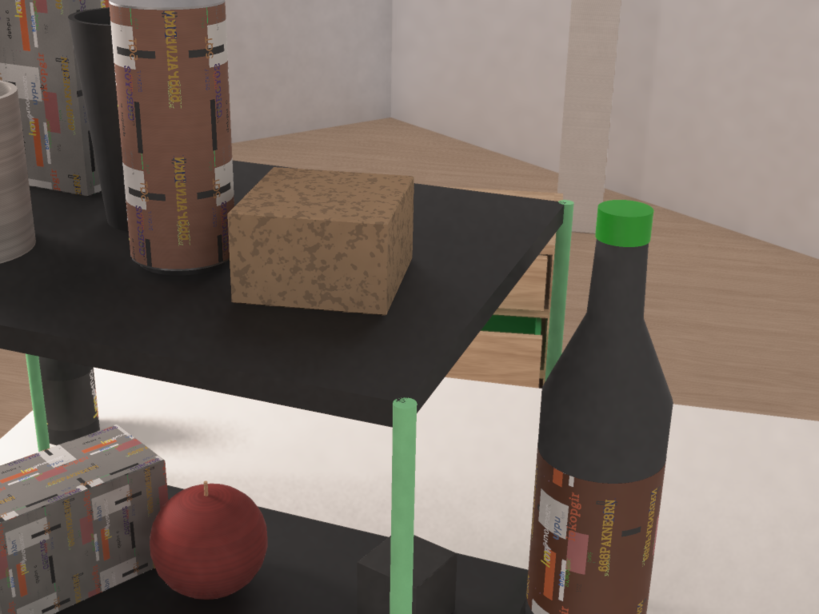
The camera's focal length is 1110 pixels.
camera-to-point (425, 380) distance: 18 in
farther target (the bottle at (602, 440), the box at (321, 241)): the bottle
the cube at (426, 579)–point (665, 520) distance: 10 in
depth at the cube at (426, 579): 27 in
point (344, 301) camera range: 20 in
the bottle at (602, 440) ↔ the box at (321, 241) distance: 8 in
